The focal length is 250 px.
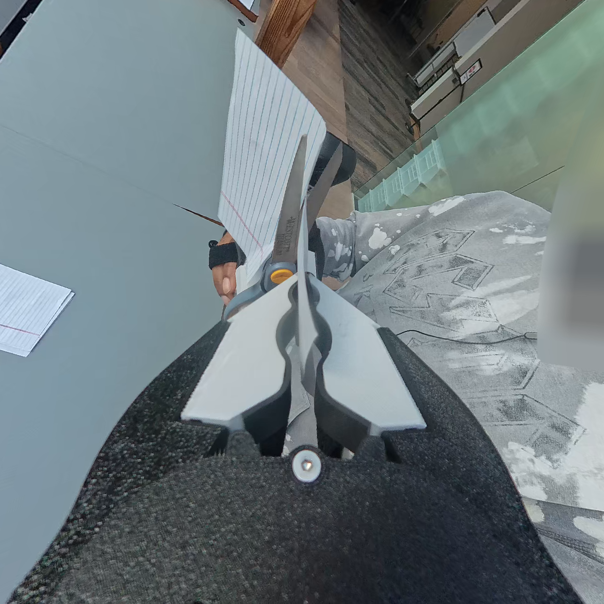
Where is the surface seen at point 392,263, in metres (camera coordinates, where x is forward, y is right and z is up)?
(0.404, 0.145, 0.062)

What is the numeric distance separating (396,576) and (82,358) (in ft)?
2.13

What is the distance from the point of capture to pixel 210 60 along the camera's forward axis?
1.00 m

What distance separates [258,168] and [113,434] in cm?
15.7

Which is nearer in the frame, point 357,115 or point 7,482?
point 7,482

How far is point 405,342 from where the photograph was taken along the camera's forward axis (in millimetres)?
336

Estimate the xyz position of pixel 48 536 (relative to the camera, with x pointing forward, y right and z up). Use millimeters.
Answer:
(413, -414, -382)

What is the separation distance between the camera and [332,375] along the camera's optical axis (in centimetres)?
7.6

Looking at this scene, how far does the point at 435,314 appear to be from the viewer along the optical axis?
323 mm

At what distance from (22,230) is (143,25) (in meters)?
0.87

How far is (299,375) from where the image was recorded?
0.43 meters

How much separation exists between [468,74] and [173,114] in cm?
510.5

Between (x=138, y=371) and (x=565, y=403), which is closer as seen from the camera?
(x=565, y=403)

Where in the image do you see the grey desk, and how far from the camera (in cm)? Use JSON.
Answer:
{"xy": [98, 137], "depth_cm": 65.8}

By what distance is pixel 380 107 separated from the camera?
13.403ft

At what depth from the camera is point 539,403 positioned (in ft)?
0.80

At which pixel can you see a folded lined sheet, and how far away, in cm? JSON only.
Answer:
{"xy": [26, 310], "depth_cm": 47.4}

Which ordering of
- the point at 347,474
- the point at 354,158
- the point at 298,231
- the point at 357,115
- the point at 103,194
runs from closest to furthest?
the point at 347,474 → the point at 298,231 → the point at 354,158 → the point at 103,194 → the point at 357,115

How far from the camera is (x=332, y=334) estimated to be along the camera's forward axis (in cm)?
9.2
